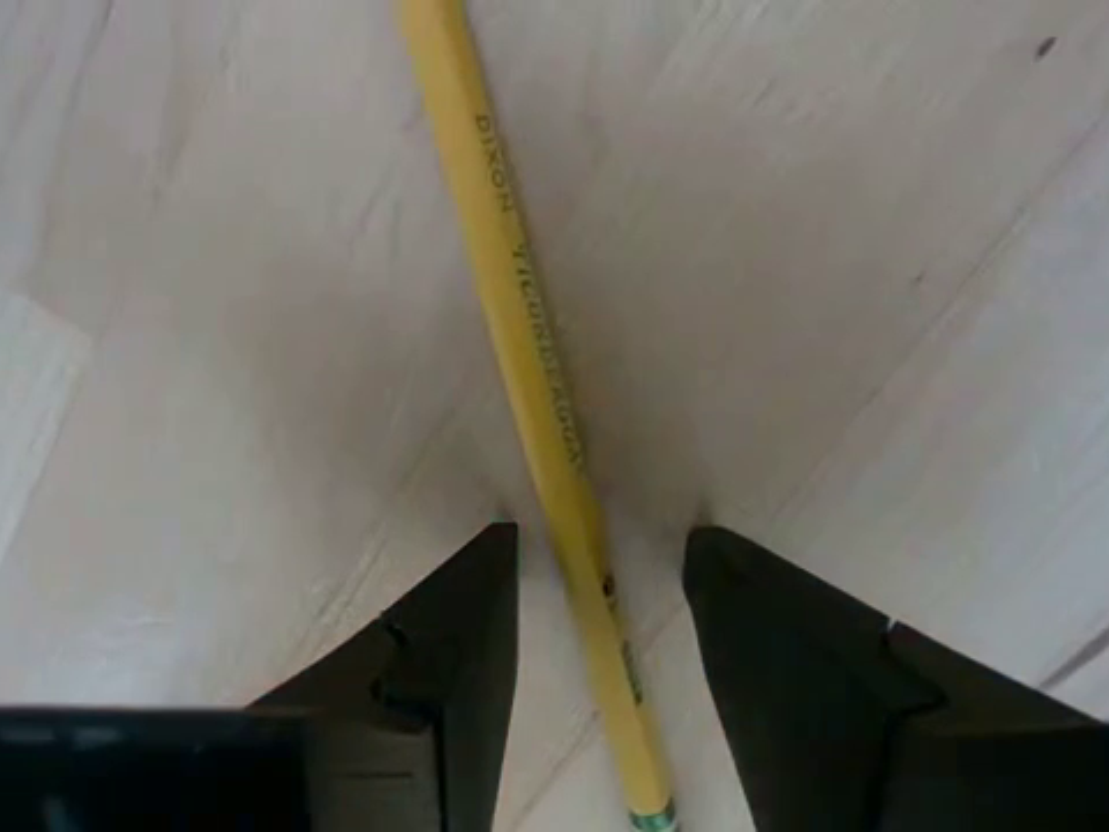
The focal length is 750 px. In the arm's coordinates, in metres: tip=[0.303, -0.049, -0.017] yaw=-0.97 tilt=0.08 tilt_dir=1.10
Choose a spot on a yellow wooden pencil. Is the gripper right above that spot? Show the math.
Yellow wooden pencil: pixel (525, 347)
Where the gripper would land: (589, 553)
Error right in the image: about -0.009 m
Error up in the image: about 0.031 m
Image right, in the arm's axes = (cos(yaw), sin(yaw)) = (cos(-0.97), sin(-0.97)) = (0.565, -0.825)
Image up, in the arm's axes = (-sin(yaw), cos(yaw)) = (0.825, 0.565)
Move = error right * image right + error up * image up = -0.009 * (0.565, -0.825) + 0.031 * (0.825, 0.565) = (0.020, 0.025) m
Goal = tip + move = (0.303, -0.049) + (0.020, 0.025) = (0.323, -0.024) m
Length of the move = sqrt(0.020^2 + 0.025^2) = 0.032 m
Lined up (within 0.02 m)? 0.032 >= 0.02, so no
